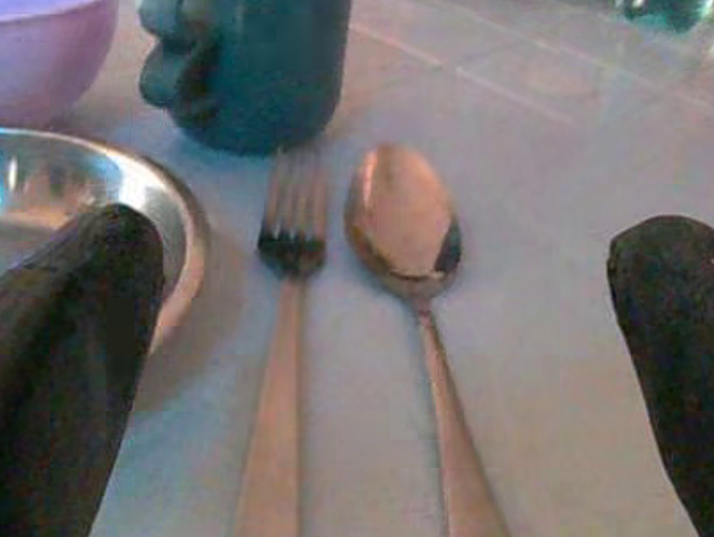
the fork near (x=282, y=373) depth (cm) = 18.6
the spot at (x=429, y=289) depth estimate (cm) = 22.6
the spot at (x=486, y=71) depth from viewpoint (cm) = 41.0
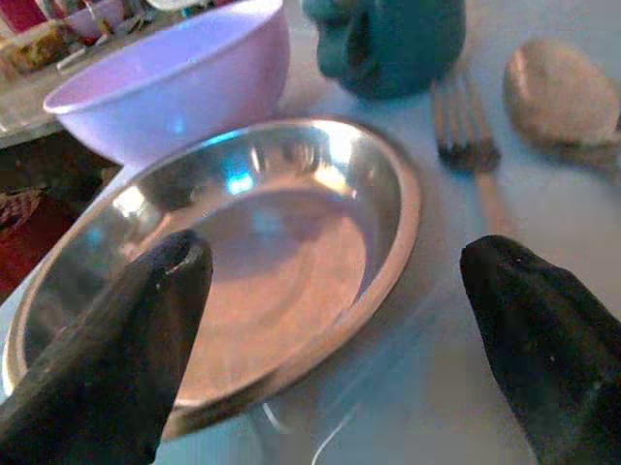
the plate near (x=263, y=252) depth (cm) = 16.5
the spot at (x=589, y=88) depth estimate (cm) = 14.6
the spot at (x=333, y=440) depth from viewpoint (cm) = 10.0
